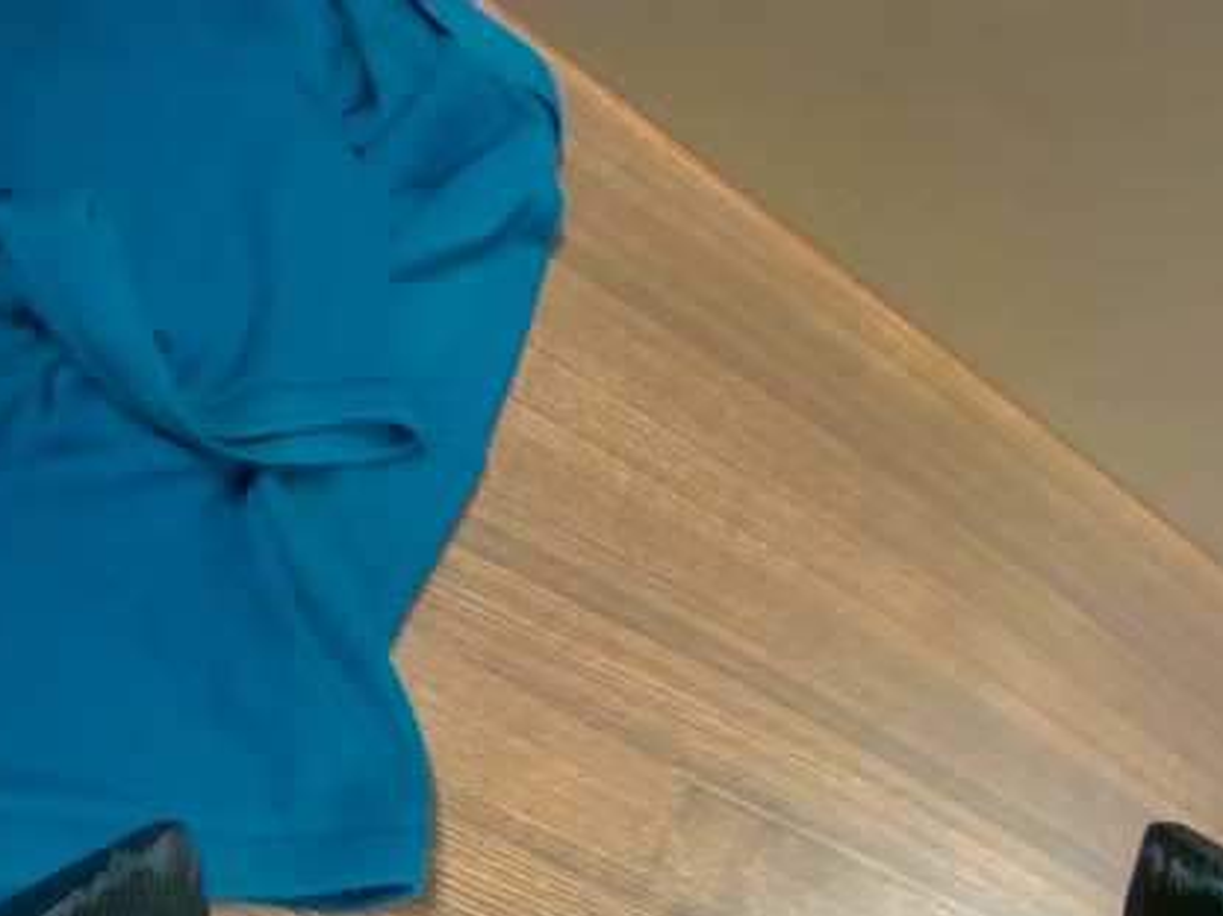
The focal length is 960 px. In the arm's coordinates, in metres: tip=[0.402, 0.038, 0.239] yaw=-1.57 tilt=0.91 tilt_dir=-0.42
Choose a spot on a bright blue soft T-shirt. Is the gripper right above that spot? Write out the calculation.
Bright blue soft T-shirt: pixel (145, 234)
Spot straight below the gripper: (316, 876)
Gap right in the picture: about -0.081 m
Gap up in the picture: about 0.200 m
Picture right, in the arm's axes = (cos(yaw), sin(yaw)) = (cos(-1.57), sin(-1.57)) = (0.001, -1.000)
Picture up, in the arm's axes = (-sin(yaw), cos(yaw)) = (1.000, 0.001)
Move = gap right * picture right + gap up * picture up = -0.081 * (0.001, -1.000) + 0.200 * (1.000, 0.001) = (0.200, 0.081) m
New position = tip + move = (0.402, 0.038) + (0.200, 0.081) = (0.602, 0.119) m
Distance to move = sqrt(0.200^2 + 0.081^2) = 0.216 m
Lined up (within 0.02 m)? 0.216 >= 0.02, so no
